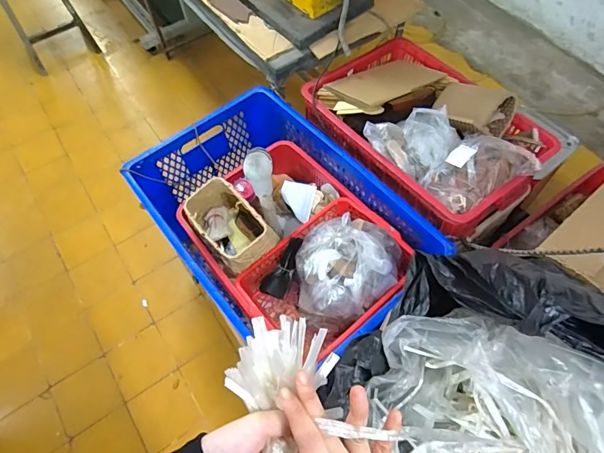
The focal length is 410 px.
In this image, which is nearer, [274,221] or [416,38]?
[274,221]

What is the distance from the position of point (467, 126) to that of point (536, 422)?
0.719m

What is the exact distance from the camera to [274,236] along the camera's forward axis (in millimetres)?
1064

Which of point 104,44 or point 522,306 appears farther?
point 104,44

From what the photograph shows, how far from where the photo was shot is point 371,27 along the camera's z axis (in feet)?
3.822

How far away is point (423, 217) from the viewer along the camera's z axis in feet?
3.264

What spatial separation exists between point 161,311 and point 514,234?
123.2cm

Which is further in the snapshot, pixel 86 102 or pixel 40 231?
pixel 86 102

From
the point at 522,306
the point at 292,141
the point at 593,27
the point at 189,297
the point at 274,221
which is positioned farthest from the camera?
the point at 593,27

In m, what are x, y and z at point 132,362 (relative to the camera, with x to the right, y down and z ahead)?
(-0.606, 0.488, 1.469)

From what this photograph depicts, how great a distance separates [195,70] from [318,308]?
5.244ft

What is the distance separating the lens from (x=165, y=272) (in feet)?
5.211

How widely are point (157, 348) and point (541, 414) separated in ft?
4.206

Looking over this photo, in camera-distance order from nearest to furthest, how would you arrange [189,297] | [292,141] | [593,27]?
[292,141]
[189,297]
[593,27]

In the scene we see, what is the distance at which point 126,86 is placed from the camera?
2.094 meters

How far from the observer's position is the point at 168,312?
1.555 m

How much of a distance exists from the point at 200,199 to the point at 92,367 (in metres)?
0.811

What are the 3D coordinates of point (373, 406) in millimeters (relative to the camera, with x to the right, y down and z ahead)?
(112, 283, 647)

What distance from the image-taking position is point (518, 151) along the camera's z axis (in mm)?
1006

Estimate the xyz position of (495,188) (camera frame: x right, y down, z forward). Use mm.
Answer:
(462, -92, 981)

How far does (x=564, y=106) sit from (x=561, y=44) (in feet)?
1.377

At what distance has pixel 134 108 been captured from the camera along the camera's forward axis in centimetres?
201.4

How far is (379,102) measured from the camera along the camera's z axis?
1145mm
